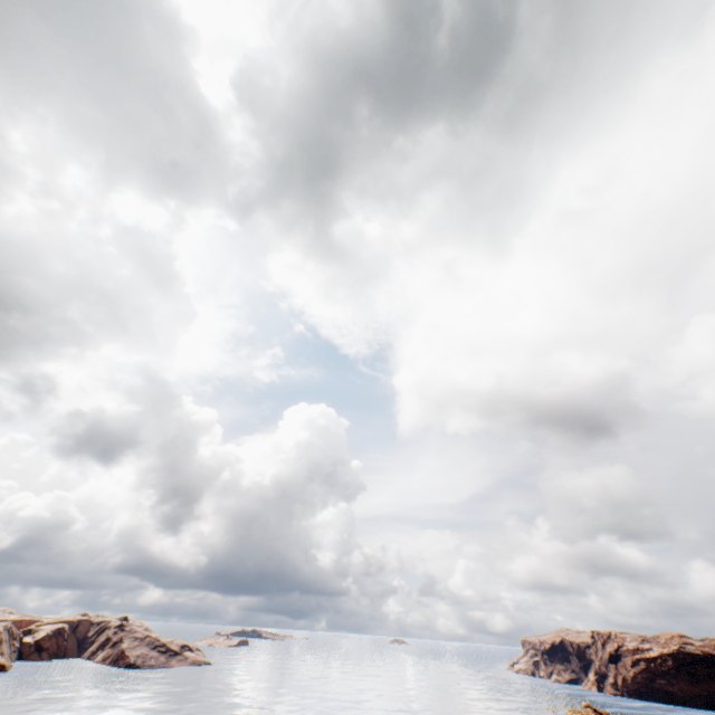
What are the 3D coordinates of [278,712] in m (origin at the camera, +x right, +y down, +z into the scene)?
(-13.90, 62.60, 63.09)

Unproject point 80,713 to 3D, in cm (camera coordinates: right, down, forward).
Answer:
(-4247, 5465, 5491)

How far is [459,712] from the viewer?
71.9m

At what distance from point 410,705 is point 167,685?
5280cm

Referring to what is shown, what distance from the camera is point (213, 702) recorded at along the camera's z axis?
219 ft

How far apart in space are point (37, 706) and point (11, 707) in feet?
10.8

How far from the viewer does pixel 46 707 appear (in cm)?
5653

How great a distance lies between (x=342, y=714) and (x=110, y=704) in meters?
39.9

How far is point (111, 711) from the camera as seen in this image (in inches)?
2245

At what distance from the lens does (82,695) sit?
6544 centimetres

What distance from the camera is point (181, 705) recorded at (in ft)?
207

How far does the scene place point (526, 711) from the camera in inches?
3024

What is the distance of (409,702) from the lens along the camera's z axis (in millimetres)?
77938

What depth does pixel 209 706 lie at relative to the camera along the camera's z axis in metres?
63.6

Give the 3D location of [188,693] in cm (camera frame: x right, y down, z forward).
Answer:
(-3432, 6808, 7250)

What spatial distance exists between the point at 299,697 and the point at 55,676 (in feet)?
182
